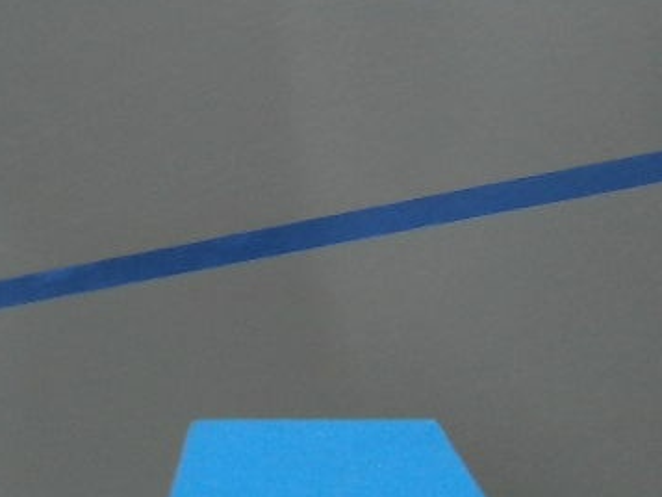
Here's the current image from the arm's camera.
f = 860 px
(1) Distance of the point at 125,280 from the lens? Measure in cm.
Solution: ~29 centimetres
(2) distance camera the point at 588,60
Measure in cm.
Solution: ~28 centimetres
(3) In this picture, how far from the camera is the point at 473,429? Measure in cm.
Solution: ~30 centimetres
(4) Tell me how far into the scene the point at 345,418 sits, measured from the camera. Measure in cm.
Solution: ~30 centimetres
